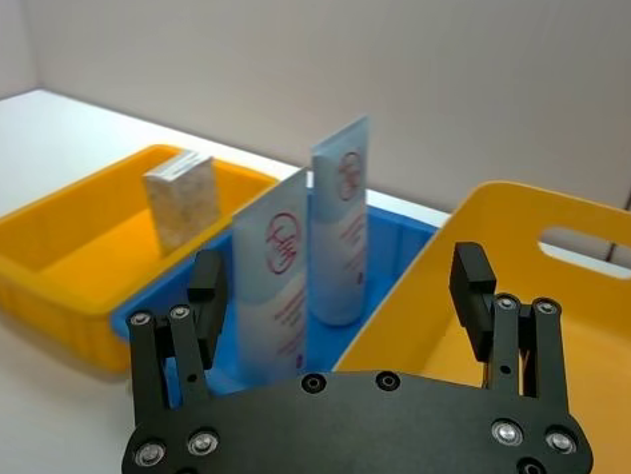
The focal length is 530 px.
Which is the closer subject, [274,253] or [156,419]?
[156,419]

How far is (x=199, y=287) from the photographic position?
0.514 feet

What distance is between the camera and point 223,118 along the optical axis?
73.1 centimetres

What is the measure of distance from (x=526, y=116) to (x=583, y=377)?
24.4 cm

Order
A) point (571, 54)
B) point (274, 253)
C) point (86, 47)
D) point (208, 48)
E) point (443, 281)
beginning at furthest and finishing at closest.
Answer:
1. point (86, 47)
2. point (208, 48)
3. point (571, 54)
4. point (443, 281)
5. point (274, 253)

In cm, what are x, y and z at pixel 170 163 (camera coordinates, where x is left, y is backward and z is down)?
(13.6, -48.9, -6.9)

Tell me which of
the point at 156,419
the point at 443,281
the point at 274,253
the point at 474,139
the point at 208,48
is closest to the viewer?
the point at 156,419

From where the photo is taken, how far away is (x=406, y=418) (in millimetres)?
113

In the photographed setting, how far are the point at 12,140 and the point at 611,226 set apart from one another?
0.78m

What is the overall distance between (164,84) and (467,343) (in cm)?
56.9

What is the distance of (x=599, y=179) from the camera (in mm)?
492

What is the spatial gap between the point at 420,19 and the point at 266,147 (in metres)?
0.29

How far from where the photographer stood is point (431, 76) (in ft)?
1.74

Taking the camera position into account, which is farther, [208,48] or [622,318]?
[208,48]

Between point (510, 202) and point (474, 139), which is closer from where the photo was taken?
point (510, 202)

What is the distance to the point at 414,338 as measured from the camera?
37.8 centimetres

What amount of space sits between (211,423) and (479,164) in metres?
0.49

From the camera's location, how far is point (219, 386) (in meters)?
0.33

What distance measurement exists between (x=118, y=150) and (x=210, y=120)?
13.8 centimetres

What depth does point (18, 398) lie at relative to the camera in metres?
0.40

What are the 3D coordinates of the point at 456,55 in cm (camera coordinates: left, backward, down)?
(-13.9, -50.5, -17.9)

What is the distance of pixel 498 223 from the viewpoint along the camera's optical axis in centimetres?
43.4

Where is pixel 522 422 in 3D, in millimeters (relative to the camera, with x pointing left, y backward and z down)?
(-43, -111, 39)
